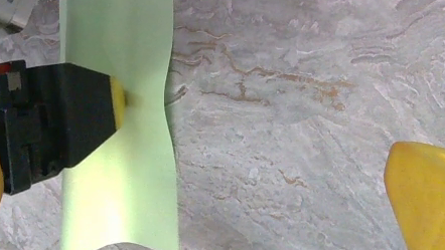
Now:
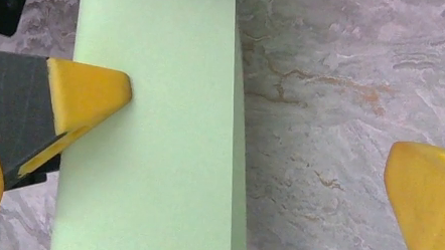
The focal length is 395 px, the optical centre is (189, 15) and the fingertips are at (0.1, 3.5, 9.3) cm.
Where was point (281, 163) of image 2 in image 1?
[245, 162]
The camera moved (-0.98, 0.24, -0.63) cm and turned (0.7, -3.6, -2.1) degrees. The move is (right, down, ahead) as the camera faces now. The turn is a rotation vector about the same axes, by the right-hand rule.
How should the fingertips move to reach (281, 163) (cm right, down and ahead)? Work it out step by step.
Match in image 1: (245, 162)
Lens distortion: small
Corrected for the turn = (245, 162) rotated by (-0.7, 3.6, 2.1) degrees = (265, 172)
Disparity in x = 265 − 281 = -16 px
Pixels from centre = 265 − 189 = 76 px
Depth = (focal length × move right − pixels from centre × move ahead) ÷ disparity = (395 × (-0.98) − 76 × (-0.63)) ÷ (-16) = (-387.1 − (-47.88)) ÷ (-16) = -339.22 ÷ (-16) = 21.2 cm
Right of the camera = (x − centre x) × depth ÷ focal length = (281 − 189) × 21.2 ÷ 395 = 4.9 cm
Down from the camera = (y − centre y) × depth ÷ focal length = (163 − 15) × 21.2 ÷ 395 = 7.9 cm
Offset = (right, down, depth) − fingertips = (4.9, 7.9, 21.2) − (0.1, 3.5, 9.3) = (4.8, 4.4, 11.9) cm
Between the fingers? no
